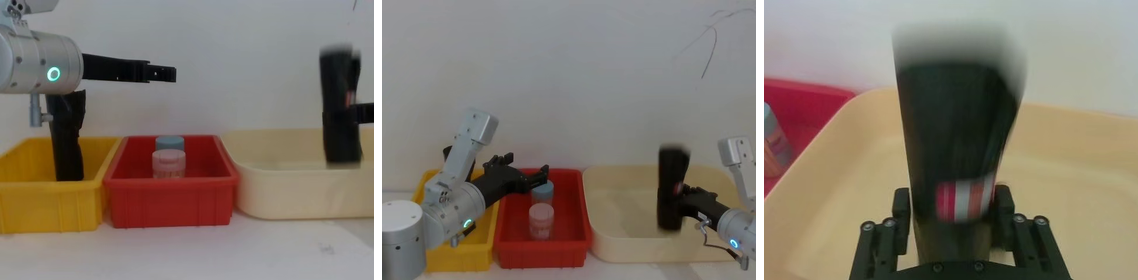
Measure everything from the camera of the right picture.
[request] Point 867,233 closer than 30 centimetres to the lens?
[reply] Yes.
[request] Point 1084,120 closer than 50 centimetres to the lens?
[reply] Yes.
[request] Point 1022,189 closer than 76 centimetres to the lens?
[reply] Yes.
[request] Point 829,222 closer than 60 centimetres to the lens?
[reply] Yes.
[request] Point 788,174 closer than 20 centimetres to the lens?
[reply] No.
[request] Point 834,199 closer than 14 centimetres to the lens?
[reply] No.
